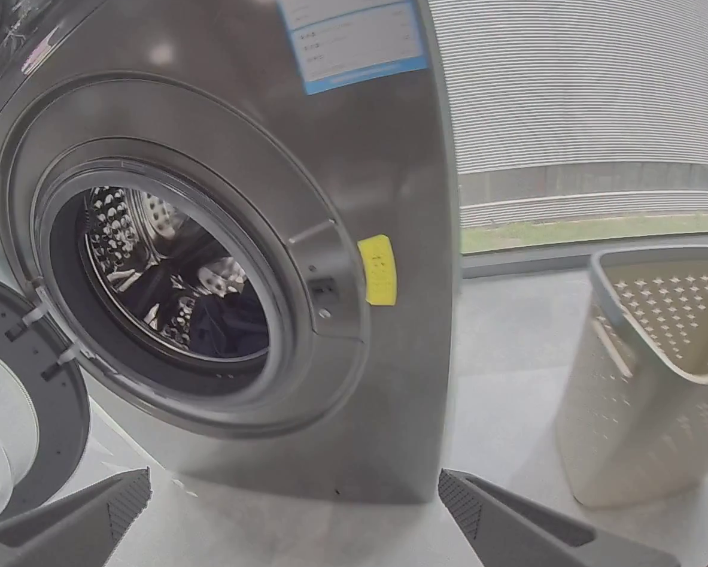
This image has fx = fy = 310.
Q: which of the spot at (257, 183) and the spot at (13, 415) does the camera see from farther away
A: The spot at (13, 415)
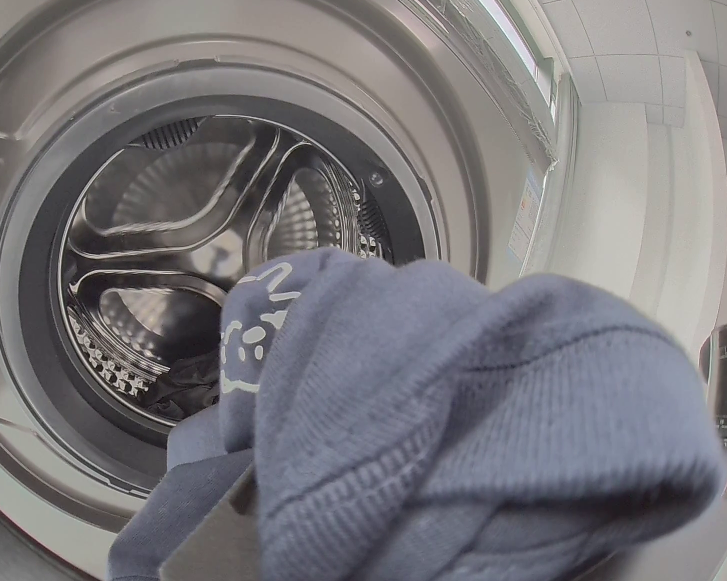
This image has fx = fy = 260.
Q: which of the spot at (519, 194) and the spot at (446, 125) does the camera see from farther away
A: The spot at (519, 194)
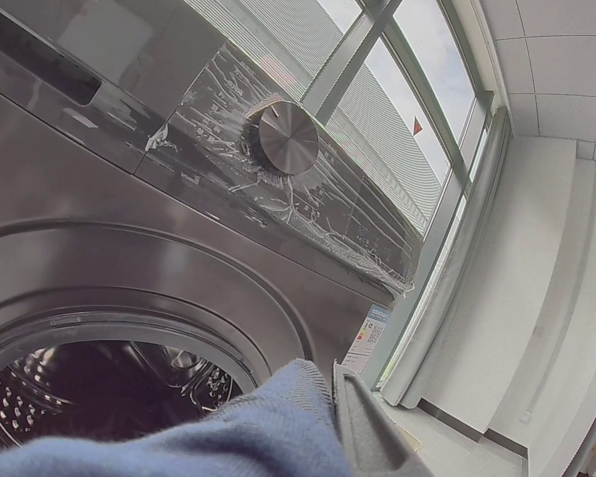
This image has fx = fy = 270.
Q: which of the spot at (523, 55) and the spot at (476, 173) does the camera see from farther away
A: The spot at (476, 173)
